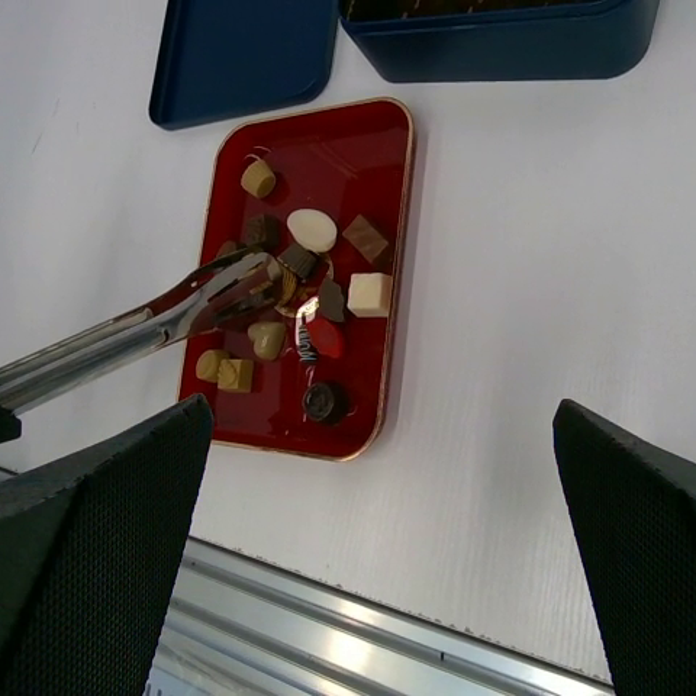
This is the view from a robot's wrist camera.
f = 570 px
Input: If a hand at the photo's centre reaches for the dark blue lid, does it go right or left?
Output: left
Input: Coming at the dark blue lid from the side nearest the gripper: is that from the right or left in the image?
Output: right
